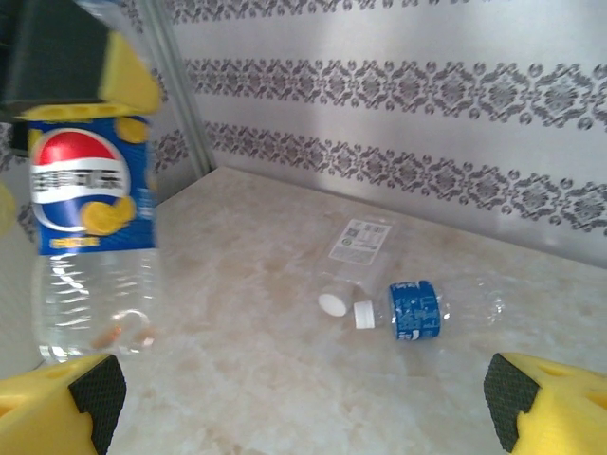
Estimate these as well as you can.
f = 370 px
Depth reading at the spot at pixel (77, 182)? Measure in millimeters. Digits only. 188
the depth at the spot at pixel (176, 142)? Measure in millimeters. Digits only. 848
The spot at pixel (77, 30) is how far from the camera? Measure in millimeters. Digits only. 167
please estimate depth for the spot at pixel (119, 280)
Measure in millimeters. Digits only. 207
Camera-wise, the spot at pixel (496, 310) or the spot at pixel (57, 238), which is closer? spot at pixel (57, 238)
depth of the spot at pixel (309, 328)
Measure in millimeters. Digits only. 466
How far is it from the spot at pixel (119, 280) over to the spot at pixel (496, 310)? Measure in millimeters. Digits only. 411
